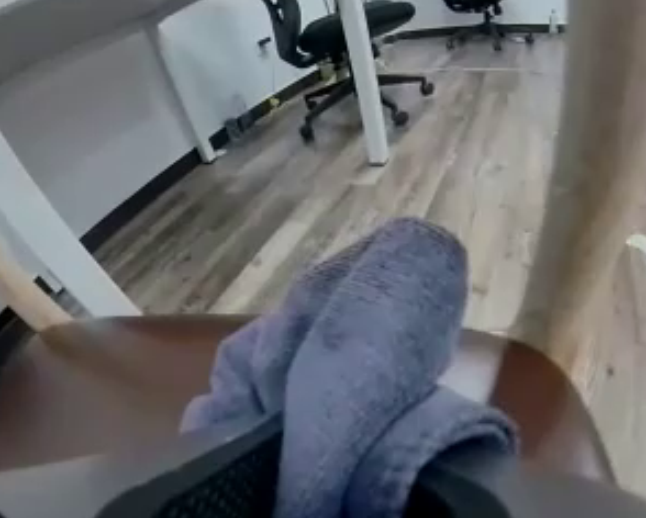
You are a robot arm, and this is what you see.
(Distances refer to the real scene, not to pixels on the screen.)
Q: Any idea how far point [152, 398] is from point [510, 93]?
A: Approximately 1762 millimeters
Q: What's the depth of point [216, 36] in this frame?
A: Approximately 1476 millimeters
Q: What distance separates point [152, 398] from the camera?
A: Approximately 143 millimeters
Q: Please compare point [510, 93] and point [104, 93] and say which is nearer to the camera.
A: Point [104, 93]
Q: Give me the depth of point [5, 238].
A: Approximately 887 millimeters
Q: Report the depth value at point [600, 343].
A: Approximately 484 millimeters
